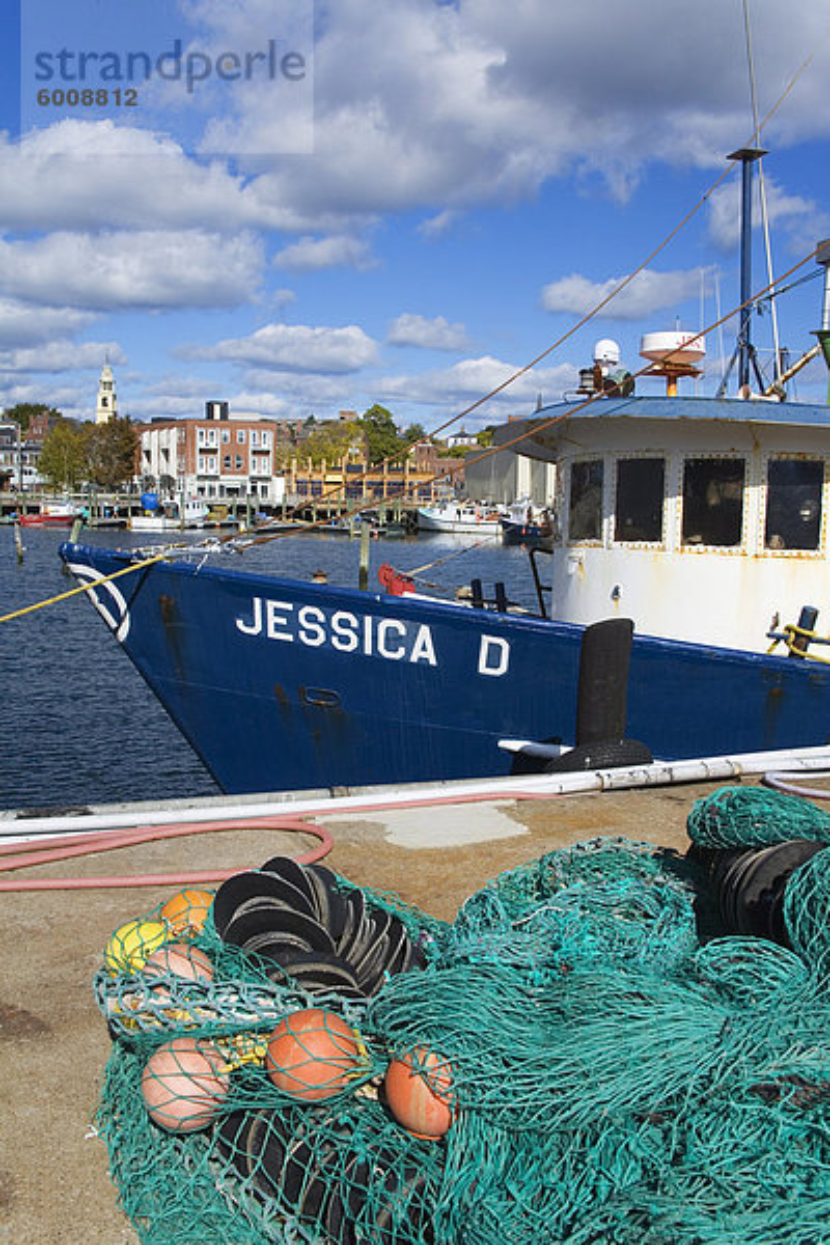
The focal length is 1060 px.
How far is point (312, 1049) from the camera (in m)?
2.680
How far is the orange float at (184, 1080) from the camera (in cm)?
273.6
